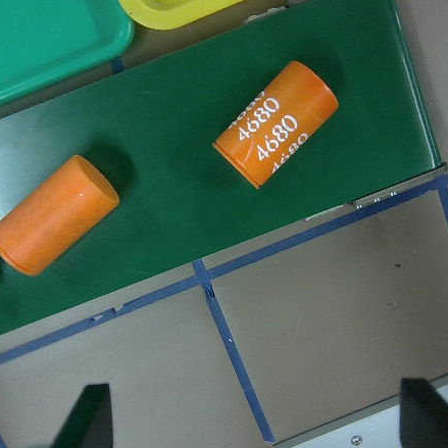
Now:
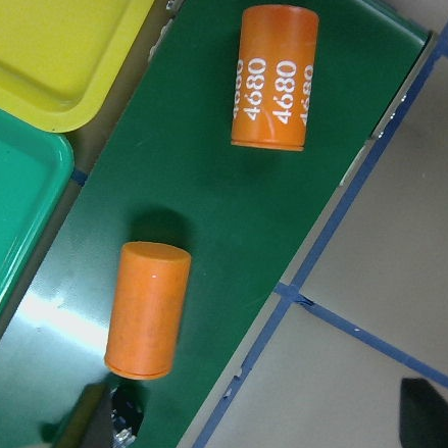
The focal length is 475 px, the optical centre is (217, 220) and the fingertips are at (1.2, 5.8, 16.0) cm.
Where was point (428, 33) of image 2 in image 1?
[442, 162]
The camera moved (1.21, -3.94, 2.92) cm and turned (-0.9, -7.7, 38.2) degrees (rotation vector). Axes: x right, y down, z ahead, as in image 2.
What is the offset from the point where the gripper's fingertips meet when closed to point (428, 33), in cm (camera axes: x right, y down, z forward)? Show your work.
In image 1: (442, 162)
Lens distortion: small
Corrected for the turn = (442, 162) rotated by (0.9, 7.7, -38.2) degrees = (427, -7)
Parallax in y = -7 − 33 = -40 px
Pixels from centre = -7 − 220 = -227 px
Depth = (focal length × move down − pixels from centre × move ahead) / parallax = (475 × (-3.94) − (-227) × 2.92) / (-40) = (-1871.5 − (-662.84)) / (-40) = -1208.66 / (-40) = 30.2 cm
Right of the camera = (x − centre x) × depth / focal length = (428 − 217) × 30.2 / 475 = 13.4 cm
Down from the camera = (y − centre y) × depth / focal length = (33 − 220) × 30.2 / 475 = -11.9 cm
Offset = (right, down, depth) − fingertips = (13.4, -11.9, 30.2) − (1.2, 5.8, 16.0) = (12.2, -17.7, 14.2) cm
Is that point where the fingertips would close? no
